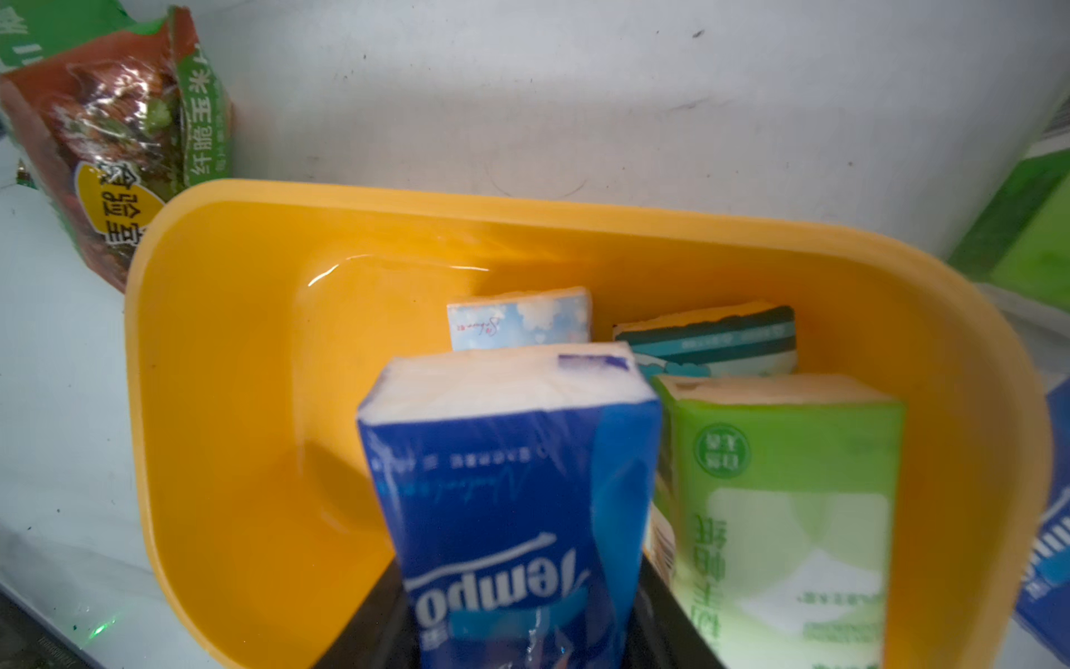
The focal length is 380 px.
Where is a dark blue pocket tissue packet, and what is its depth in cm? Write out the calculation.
Position in the image: (510, 474)
Opposite edges: (380, 505), (648, 505)
Span in pixels = 648 - 380 = 268 px
True span: about 4.1 cm
Distance = focal length * true span / span in pixels = 380 * 4.1 / 268 = 5.8 cm
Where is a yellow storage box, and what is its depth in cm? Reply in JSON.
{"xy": [232, 404], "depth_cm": 16.0}
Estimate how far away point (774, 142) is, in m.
0.127
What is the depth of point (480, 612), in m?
0.061
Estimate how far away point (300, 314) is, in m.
0.181
